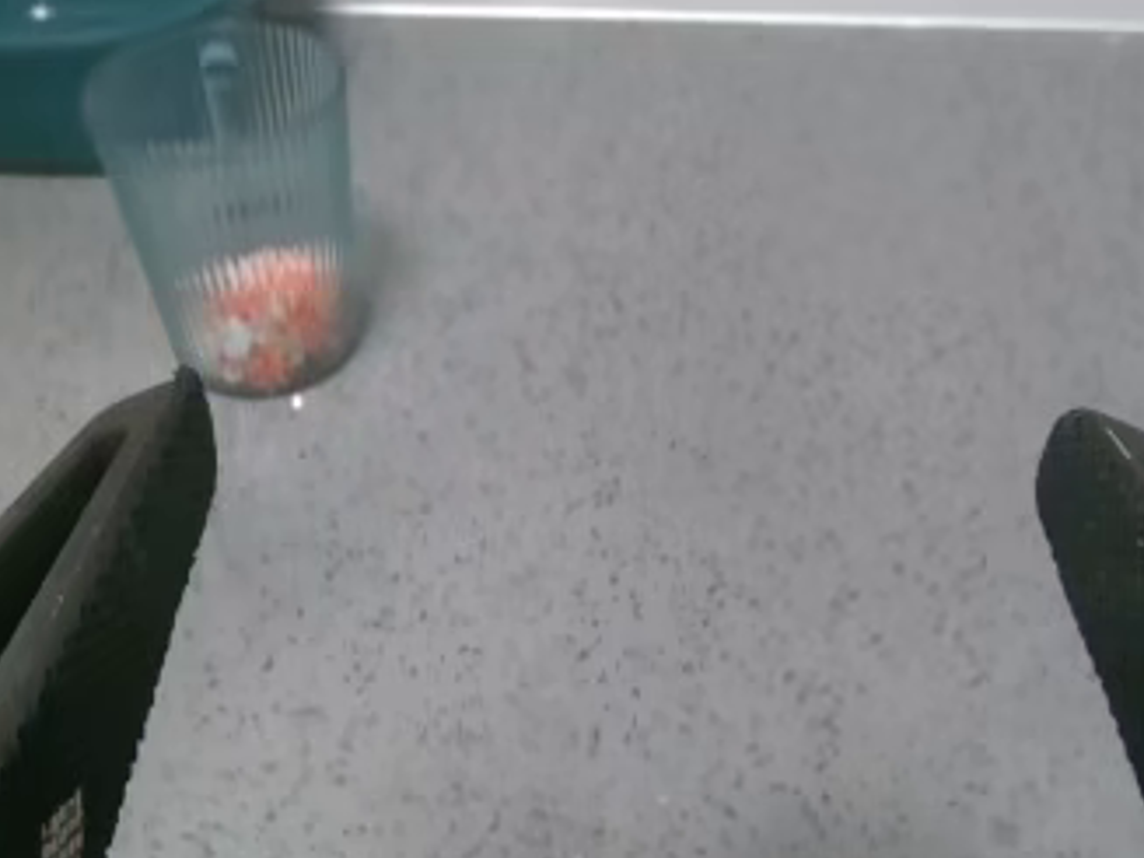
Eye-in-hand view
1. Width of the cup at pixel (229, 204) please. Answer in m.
Something like 0.073 m.
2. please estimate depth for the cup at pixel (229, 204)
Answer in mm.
Maybe 352 mm.
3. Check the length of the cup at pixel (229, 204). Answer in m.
0.130 m, roughly.
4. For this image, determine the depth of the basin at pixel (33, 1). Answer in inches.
23.7 in, roughly.
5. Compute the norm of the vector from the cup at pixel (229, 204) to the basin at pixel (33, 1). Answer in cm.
It comes to 34.9 cm.
